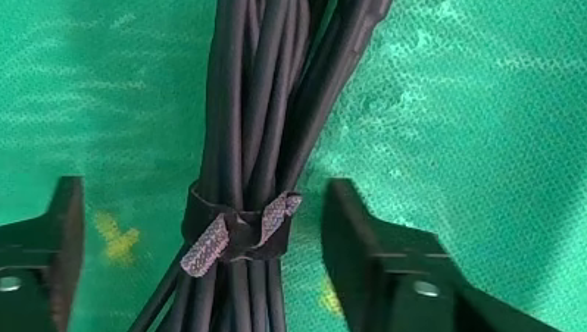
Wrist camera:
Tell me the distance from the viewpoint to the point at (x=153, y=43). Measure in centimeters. Looks like 16.1 centimeters.
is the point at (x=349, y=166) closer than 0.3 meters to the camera yes
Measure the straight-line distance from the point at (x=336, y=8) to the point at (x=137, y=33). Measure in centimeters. It comes to 5.0 centimeters.
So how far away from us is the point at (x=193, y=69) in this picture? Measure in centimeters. That's 16.4 centimeters.
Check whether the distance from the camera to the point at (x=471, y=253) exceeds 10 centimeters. yes
